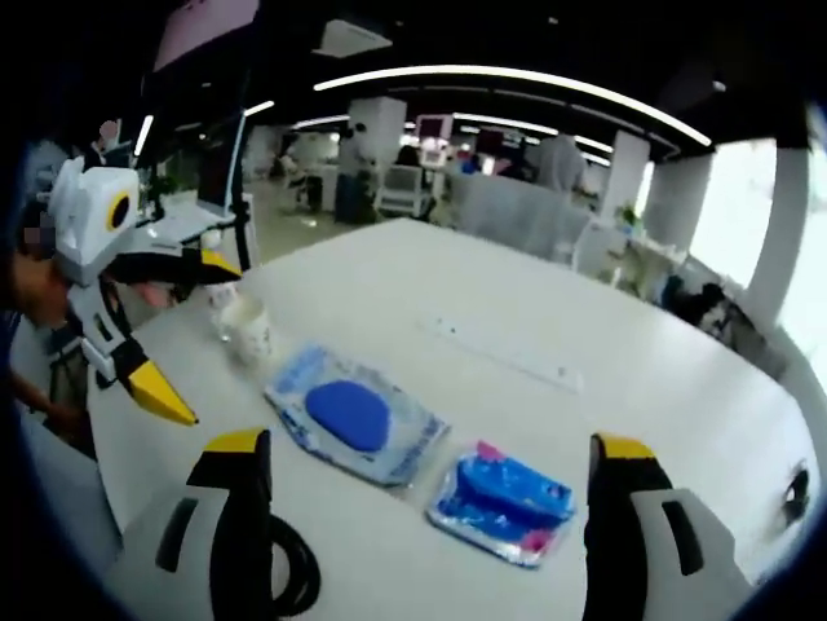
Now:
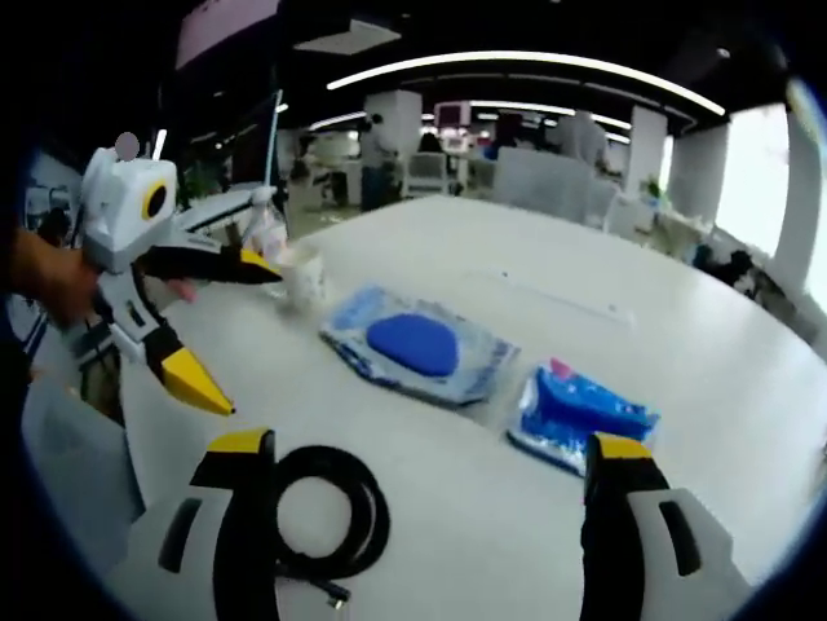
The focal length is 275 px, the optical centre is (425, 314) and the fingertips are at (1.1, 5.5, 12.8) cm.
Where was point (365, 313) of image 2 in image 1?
[306, 377]
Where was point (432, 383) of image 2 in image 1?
[361, 460]
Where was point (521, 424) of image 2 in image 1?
[439, 508]
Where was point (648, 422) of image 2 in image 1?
[565, 514]
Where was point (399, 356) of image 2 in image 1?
[334, 428]
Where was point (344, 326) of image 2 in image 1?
[286, 390]
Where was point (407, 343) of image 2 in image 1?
[342, 415]
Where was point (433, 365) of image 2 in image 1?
[364, 441]
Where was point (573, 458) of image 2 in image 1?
[491, 540]
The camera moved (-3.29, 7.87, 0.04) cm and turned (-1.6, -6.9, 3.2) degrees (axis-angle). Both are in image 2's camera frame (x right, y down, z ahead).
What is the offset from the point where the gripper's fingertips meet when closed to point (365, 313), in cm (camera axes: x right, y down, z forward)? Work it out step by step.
Match in image 1: (306, 377)
Lens distortion: too large to triangulate
Depth by eye ≈ 33.7 cm
Right of the camera ≈ -7.6 cm
Down from the camera ≈ -0.1 cm
Offset = (right, down, depth) - fingertips = (-7.6, -0.1, 33.7) - (1.1, 5.5, 12.8) = (-8.7, -5.6, 20.9) cm
Between the fingers? no
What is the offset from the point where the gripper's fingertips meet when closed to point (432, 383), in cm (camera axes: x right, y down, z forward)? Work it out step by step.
Match in image 1: (361, 460)
Lens distortion: too large to triangulate
Depth by eye ≈ 25.2 cm
Right of the camera ≈ 0.6 cm
Down from the camera ≈ 6.5 cm
Offset = (right, down, depth) - fingertips = (0.6, 6.5, 25.2) - (1.1, 5.5, 12.8) = (-0.5, 1.0, 12.4) cm
Between the fingers? no
